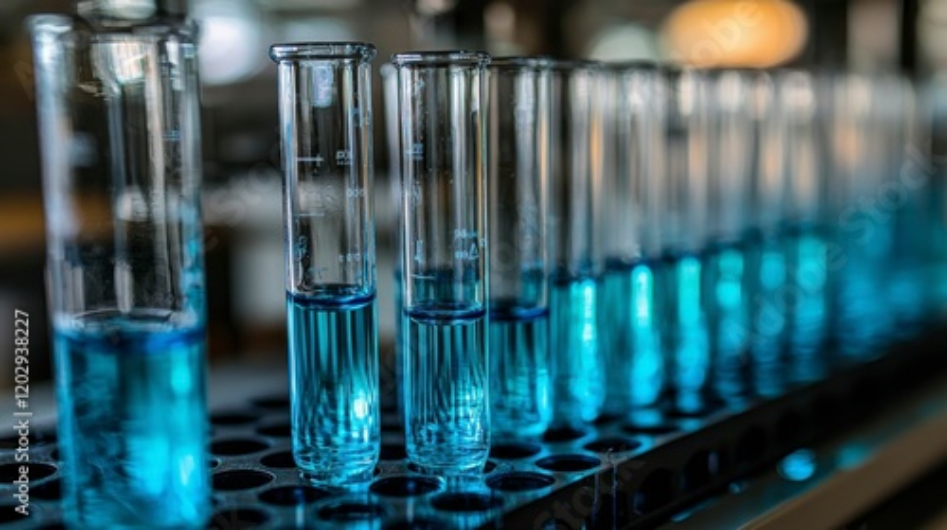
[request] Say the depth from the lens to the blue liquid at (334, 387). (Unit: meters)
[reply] 0.394
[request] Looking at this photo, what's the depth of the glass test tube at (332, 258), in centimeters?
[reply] 39.8
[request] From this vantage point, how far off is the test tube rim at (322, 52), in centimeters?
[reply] 38.9
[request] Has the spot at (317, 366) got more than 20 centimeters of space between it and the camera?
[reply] yes
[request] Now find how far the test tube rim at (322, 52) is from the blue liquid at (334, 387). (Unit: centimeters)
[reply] 7.5
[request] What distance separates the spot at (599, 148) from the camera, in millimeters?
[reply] 469
